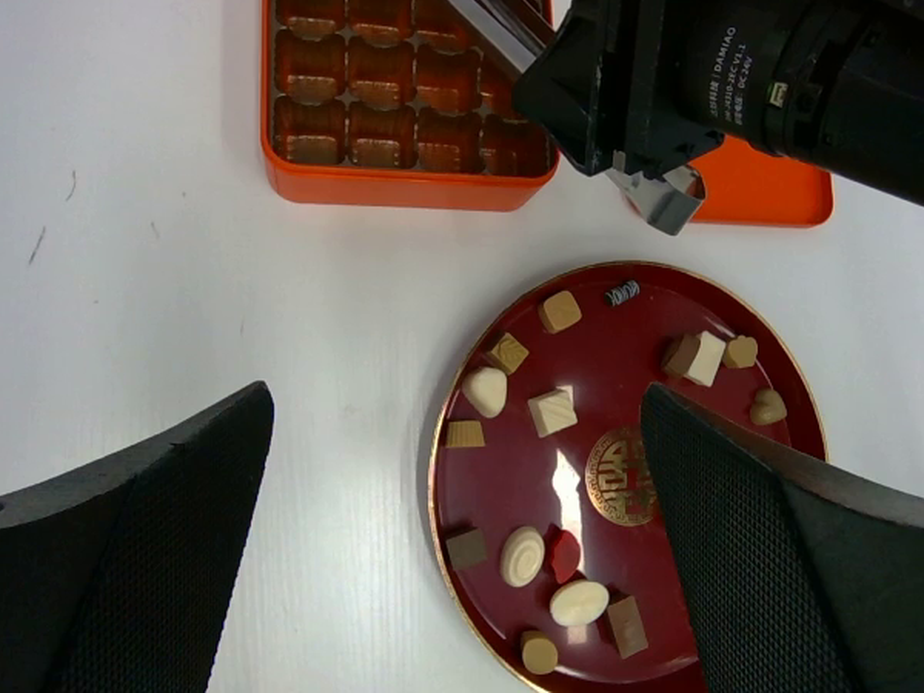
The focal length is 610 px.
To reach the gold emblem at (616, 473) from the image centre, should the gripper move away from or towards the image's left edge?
away from
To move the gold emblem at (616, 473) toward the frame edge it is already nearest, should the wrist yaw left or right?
left
